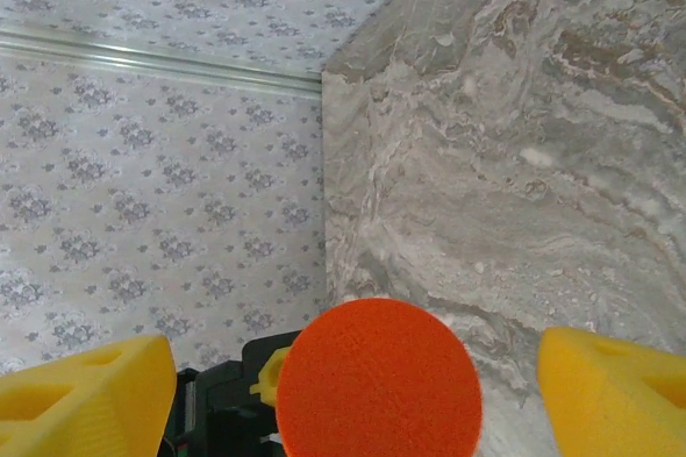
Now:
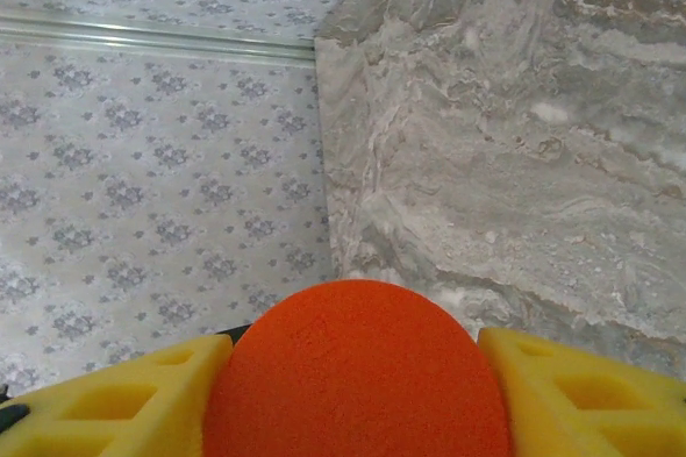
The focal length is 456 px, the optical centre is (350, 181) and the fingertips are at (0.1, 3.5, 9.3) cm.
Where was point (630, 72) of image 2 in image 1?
[606, 127]
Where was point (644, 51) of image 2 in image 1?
[618, 110]
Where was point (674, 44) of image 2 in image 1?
[642, 107]
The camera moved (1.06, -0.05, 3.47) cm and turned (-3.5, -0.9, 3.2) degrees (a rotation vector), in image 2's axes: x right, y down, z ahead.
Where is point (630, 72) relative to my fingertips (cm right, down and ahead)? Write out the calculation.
In image 1: (606, 127)
Lens distortion: small
With the camera's turn undone = (606, 127) rotated by (3.5, 0.9, -3.2) degrees = (614, 83)
Shift in x = 614 - 630 = -16 px
Pixels from centre = 614 - 350 = 264 px
Depth = (focal length * move right - pixels from centre * move ahead) / shift = (456 * 1.06 - 264 * 3.47) / (-16) = (483.36 - 916.08) / (-16) = -432.72 / (-16) = 27.0 cm
Right of the camera ≈ 16.8 cm
Down from the camera ≈ -6.6 cm
From the fingertips = (right, down, depth) - fingertips = (16.8, -6.6, 27.0) - (0.1, 3.5, 9.3) = (16.7, -10.1, 17.7) cm
Between the fingers? no
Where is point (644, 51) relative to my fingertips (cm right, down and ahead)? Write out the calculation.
In image 1: (618, 110)
Lens distortion: small
With the camera's turn undone = (618, 110) rotated by (3.5, 0.9, -3.2) degrees = (626, 65)
Shift in x = 626 - 644 = -18 px
Pixels from centre = 626 - 350 = 276 px
Depth = (focal length * move right - pixels from centre * move ahead) / shift = (456 * 1.06 - 276 * 3.47) / (-18) = (483.36 - 957.72) / (-18) = -474.36 / (-18) = 26.4 cm
Right of the camera ≈ 17.3 cm
Down from the camera ≈ -7.6 cm
From the fingertips = (right, down, depth) - fingertips = (17.3, -7.6, 26.4) - (0.1, 3.5, 9.3) = (17.2, -11.1, 17.1) cm
Between the fingers? no
